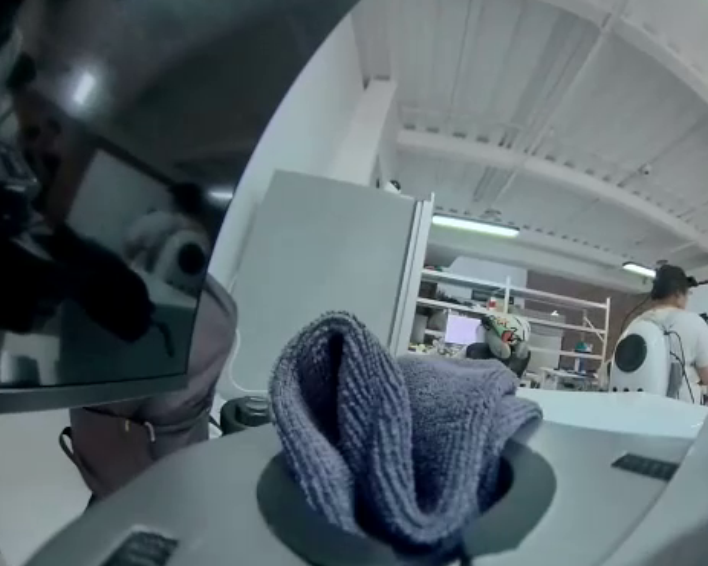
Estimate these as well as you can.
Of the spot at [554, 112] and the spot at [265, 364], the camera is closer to the spot at [265, 364].
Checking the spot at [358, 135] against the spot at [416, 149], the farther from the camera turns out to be the spot at [416, 149].
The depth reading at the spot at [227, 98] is 0.152 meters.
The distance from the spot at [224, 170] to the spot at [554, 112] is 2.044 meters.
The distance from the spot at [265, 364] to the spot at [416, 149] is 2.241 meters.
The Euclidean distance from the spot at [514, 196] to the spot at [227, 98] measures 3.325 meters.
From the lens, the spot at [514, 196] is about 2.455 meters away.
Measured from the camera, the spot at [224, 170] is 0.177 meters away.
